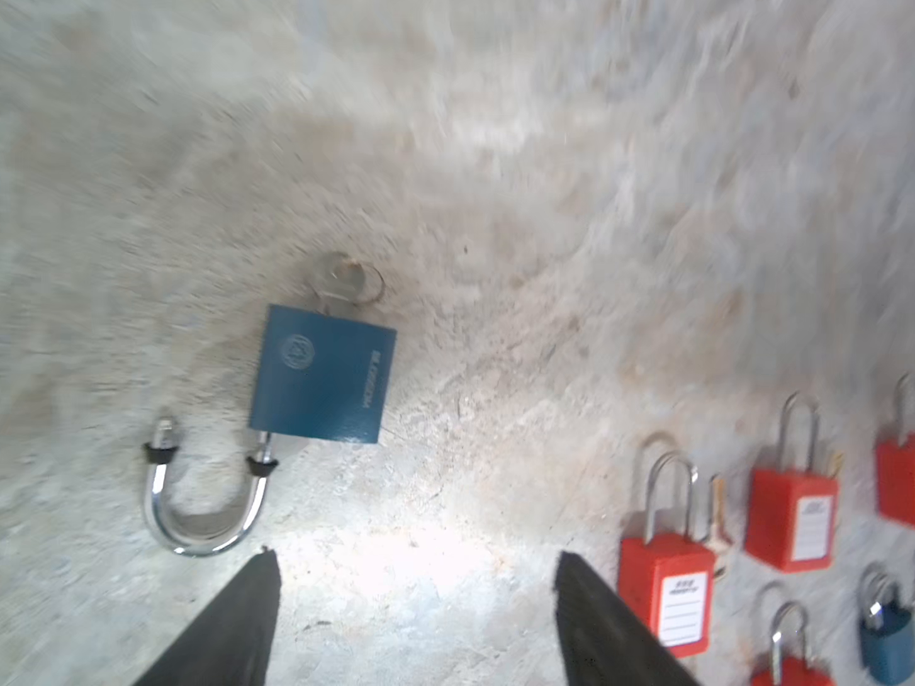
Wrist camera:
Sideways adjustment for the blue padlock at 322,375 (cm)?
Left 2.8 centimetres
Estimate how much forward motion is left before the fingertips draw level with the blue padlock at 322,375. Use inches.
2.3 inches
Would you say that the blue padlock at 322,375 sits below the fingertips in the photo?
No
